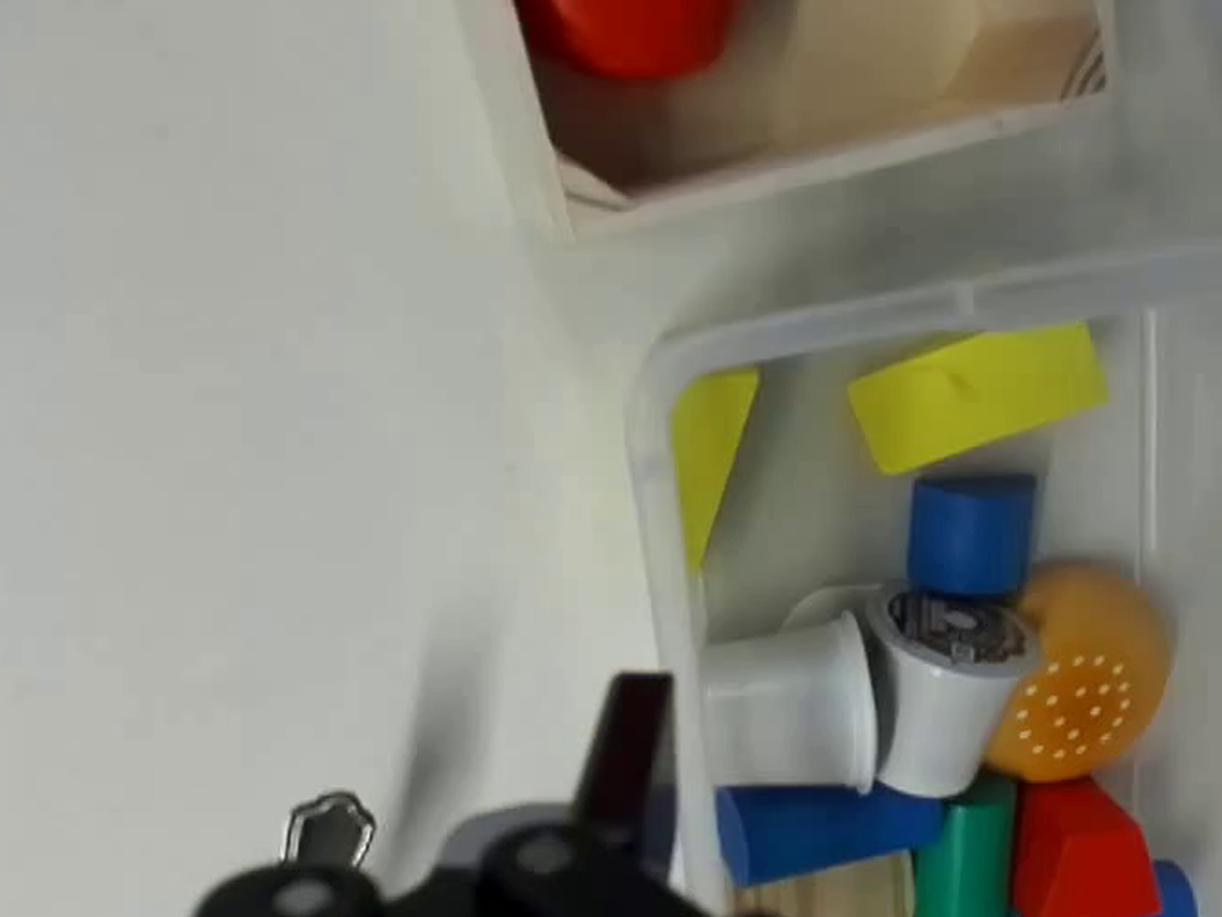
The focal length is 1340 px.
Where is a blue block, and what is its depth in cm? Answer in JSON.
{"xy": [796, 831], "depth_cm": 37.2}
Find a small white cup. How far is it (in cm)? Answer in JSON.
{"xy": [789, 685], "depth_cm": 35.5}
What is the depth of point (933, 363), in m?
0.354
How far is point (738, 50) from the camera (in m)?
0.325
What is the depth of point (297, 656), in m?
0.349
